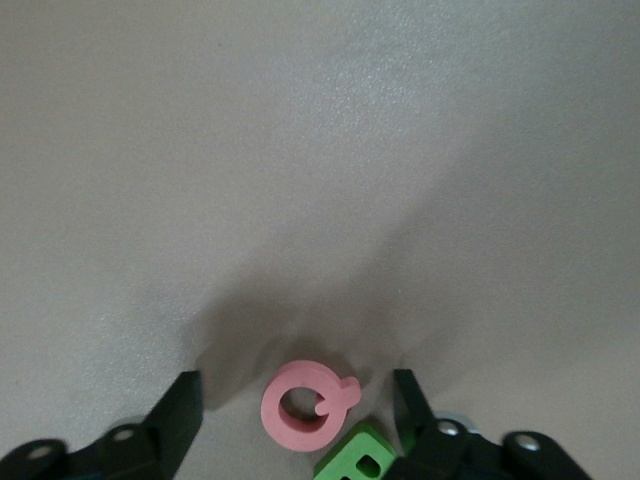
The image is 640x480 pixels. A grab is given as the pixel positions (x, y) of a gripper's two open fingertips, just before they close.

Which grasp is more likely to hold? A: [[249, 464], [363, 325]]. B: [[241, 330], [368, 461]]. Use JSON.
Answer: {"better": "A", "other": "blocked"}

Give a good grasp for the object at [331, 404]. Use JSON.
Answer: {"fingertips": [[269, 468], [351, 332]]}

